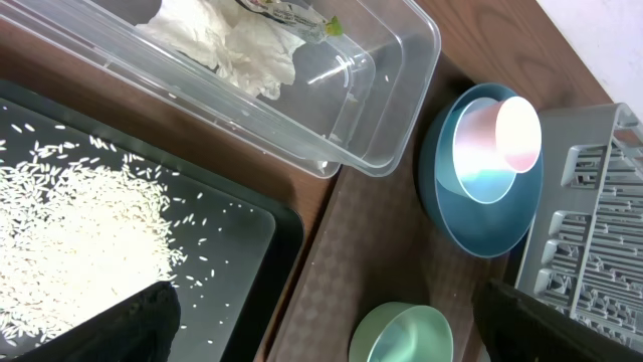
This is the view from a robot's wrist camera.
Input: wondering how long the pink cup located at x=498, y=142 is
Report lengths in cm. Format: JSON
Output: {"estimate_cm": 9.0}
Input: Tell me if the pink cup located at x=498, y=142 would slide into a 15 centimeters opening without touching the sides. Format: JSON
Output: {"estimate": true}
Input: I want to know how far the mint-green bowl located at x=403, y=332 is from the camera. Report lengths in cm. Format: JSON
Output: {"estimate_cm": 37.4}
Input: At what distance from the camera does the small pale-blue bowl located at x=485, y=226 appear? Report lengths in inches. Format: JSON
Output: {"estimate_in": 16.3}
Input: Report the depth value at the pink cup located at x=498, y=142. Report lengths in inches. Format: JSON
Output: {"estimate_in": 12.2}
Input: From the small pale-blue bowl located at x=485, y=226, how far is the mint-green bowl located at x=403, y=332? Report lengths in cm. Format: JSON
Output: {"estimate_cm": 16.7}
